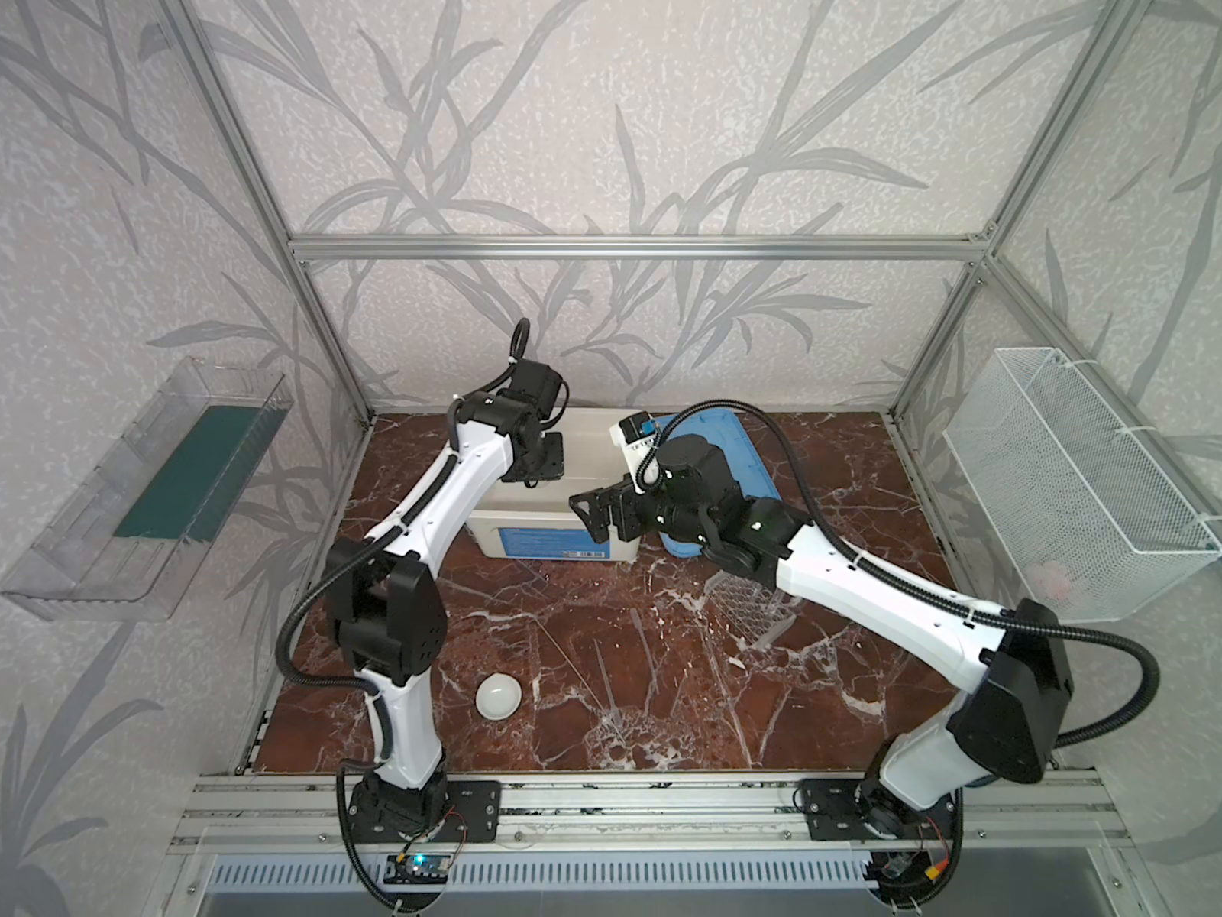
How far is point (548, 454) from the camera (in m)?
0.812
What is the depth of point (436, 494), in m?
0.546
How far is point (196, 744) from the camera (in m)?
0.776
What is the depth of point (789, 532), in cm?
54.9
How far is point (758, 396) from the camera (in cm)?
125.4
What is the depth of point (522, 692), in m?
0.836
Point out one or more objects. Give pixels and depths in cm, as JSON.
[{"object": "white ceramic evaporating dish", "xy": [498, 696], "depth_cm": 83.9}, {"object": "aluminium base rail", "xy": [221, 814], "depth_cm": 76.6}]
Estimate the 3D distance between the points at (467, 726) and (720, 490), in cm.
54.5
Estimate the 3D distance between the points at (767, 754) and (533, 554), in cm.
47.4
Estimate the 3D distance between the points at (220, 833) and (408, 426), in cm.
74.6
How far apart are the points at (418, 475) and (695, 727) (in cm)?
69.7
